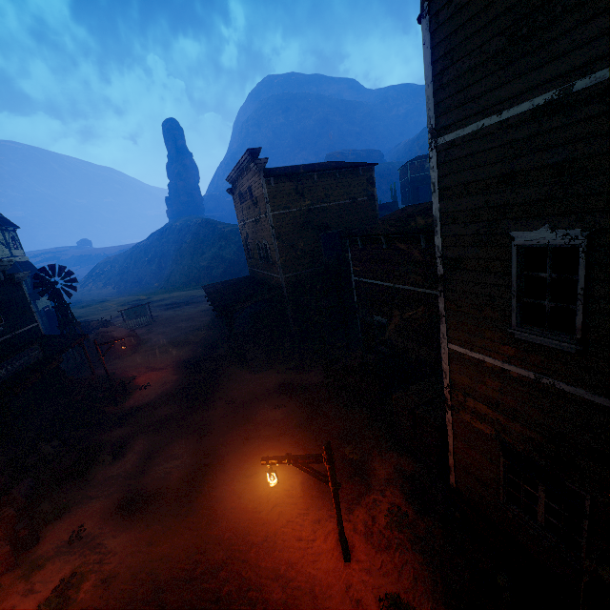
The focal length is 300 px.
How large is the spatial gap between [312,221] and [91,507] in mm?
17548

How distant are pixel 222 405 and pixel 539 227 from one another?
14733 mm

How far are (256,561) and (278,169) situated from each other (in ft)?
64.3

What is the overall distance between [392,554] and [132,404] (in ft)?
50.1

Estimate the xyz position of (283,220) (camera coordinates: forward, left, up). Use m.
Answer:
(19.31, 1.36, 5.34)

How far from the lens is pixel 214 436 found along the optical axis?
13117 mm

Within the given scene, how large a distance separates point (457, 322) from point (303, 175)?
15975mm

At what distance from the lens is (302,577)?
23.9ft

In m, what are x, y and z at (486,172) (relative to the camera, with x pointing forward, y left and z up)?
(4.85, -2.89, 2.10)

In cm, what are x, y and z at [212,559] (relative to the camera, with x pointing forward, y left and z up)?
(809, 247, -674)

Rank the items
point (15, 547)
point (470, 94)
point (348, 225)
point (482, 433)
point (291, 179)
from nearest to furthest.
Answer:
point (470, 94) → point (482, 433) → point (15, 547) → point (291, 179) → point (348, 225)

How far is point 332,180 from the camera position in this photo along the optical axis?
20.1 metres

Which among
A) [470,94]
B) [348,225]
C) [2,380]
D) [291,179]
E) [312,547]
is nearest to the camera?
[470,94]

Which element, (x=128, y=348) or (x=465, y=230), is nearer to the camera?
(x=465, y=230)

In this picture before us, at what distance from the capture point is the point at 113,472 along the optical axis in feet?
39.4

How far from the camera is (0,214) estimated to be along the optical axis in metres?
35.3

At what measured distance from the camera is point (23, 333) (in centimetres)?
1723

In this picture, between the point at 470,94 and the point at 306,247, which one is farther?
the point at 306,247

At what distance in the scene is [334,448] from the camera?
11.2 meters

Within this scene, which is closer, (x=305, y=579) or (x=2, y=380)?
(x=305, y=579)

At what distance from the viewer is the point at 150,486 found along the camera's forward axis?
35.9ft

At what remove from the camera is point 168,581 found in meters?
7.72

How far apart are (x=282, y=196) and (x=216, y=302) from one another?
8667 millimetres
